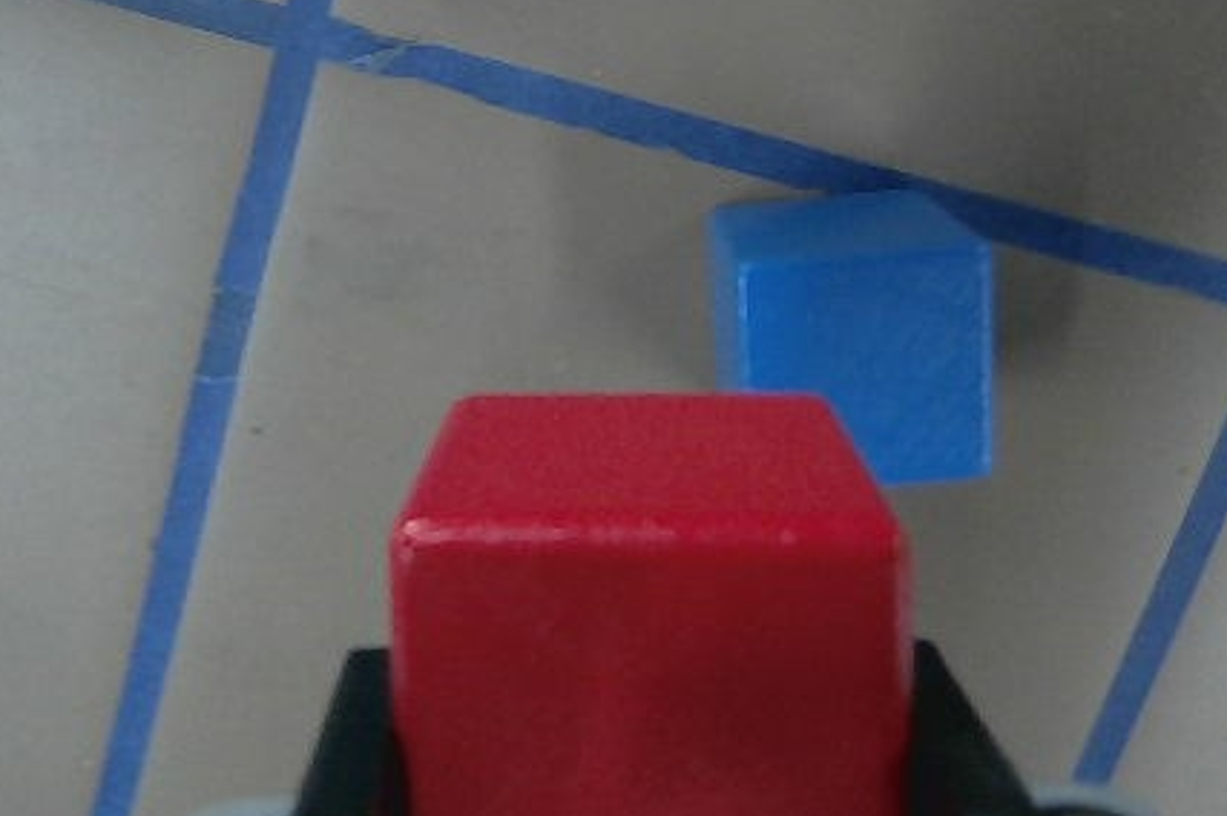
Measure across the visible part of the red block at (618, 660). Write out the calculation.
Real span ≈ 5.0 cm
Opposite edges: (395, 660), (909, 660)
Apparent span = 909 − 395 = 514 px
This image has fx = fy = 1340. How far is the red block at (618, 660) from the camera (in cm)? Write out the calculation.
Depth = focal length × real span ÷ apparent span = 1340 × 5.0 ÷ 514 = 13.0 cm
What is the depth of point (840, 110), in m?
0.30
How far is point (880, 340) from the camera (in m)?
0.26
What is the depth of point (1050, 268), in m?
0.31
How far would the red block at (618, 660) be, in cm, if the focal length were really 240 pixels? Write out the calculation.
Depth = focal length × real span ÷ apparent span = 240 × 5.0 ÷ 514 = 2.3 cm
